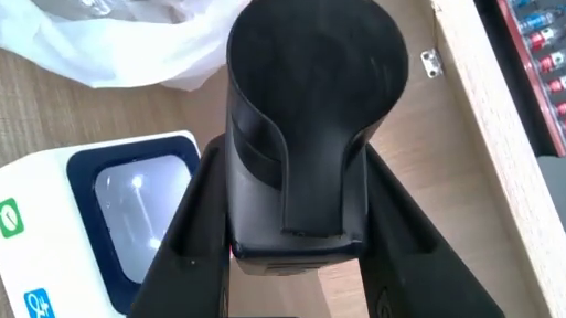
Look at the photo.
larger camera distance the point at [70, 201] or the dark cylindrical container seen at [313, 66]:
the point at [70, 201]
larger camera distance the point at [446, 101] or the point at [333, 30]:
the point at [446, 101]
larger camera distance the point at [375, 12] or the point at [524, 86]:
the point at [524, 86]
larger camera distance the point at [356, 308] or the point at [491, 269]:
the point at [356, 308]
